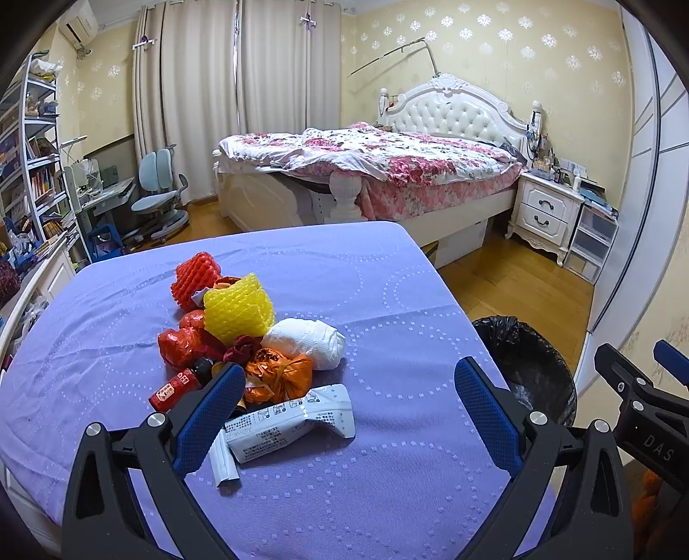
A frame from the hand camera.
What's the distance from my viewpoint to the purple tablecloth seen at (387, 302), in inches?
11.7 in
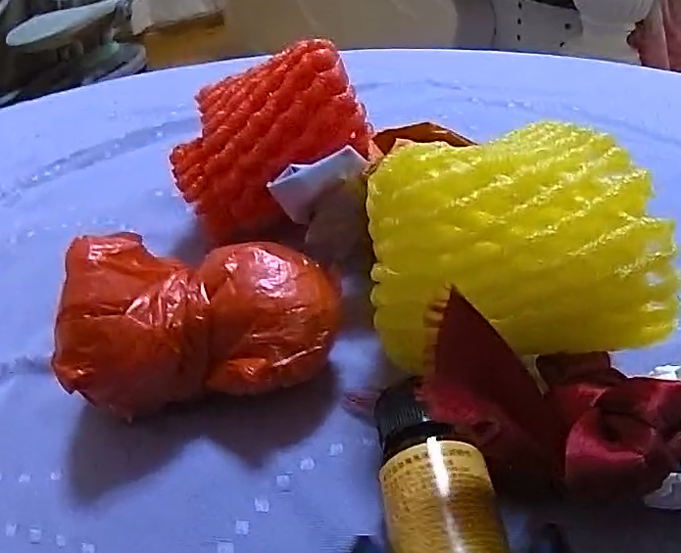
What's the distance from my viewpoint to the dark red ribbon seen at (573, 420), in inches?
3.9 in
